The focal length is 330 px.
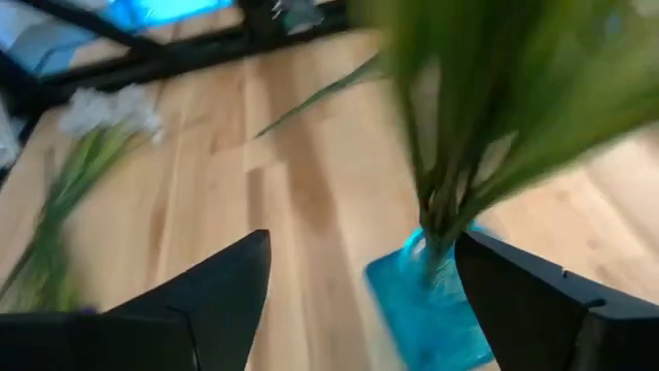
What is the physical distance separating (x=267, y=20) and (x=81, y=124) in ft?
0.899

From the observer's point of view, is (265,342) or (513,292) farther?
(265,342)

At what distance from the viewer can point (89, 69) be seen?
1.729 ft

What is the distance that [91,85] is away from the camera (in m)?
0.507

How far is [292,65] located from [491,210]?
1.092 ft

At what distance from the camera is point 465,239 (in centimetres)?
9.8

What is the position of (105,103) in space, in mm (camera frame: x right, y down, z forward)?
(-288, -105, 413)

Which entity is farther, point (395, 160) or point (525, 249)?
point (395, 160)

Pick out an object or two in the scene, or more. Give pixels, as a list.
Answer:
- vase [422,308]

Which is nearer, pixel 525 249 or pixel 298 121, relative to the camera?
pixel 525 249

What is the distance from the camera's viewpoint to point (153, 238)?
0.335 m

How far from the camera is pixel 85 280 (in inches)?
12.49

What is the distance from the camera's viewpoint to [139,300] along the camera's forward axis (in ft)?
0.205

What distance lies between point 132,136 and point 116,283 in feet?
0.620

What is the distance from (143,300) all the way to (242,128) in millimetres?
371

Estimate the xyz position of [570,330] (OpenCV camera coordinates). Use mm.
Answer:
(43, 26, 61)

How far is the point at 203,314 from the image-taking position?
0.206ft

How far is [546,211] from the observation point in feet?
0.930
